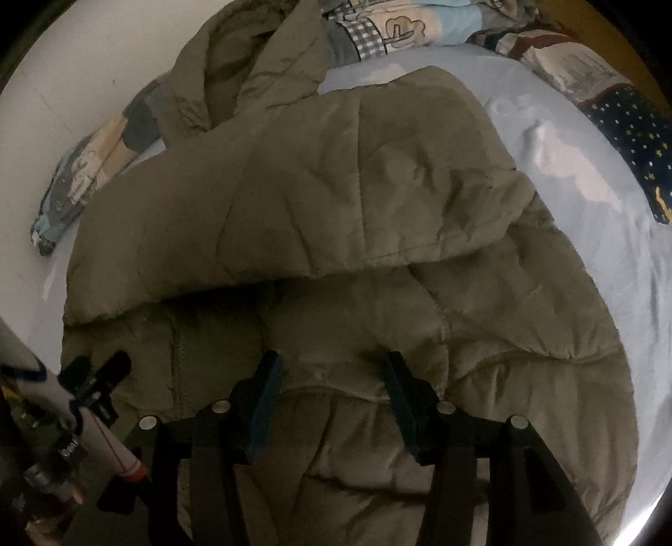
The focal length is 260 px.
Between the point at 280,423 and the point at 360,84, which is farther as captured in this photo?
the point at 360,84

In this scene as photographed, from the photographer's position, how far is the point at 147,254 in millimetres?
119

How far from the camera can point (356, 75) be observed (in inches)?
12.47

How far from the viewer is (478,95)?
0.227 metres

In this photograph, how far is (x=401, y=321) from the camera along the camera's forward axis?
0.374 feet

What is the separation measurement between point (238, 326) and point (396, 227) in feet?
0.322

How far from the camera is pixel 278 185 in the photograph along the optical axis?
11.7 cm

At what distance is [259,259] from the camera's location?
0.121 metres

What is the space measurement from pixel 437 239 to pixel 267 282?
3.71 inches

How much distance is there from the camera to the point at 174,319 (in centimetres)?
14.7

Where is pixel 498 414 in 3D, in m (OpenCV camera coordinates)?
(0.071, 0.053, 0.083)

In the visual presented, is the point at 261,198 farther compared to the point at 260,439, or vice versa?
the point at 261,198

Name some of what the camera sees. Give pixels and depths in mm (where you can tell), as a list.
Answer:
- olive puffer coat [336,189]: 114 mm
- patterned bedding [390,30]
- bed [588,234]

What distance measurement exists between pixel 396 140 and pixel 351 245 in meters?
0.061

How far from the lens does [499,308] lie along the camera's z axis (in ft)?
0.337

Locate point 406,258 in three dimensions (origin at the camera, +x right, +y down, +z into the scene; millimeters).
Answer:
(35, -14, 117)

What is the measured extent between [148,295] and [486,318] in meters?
0.186
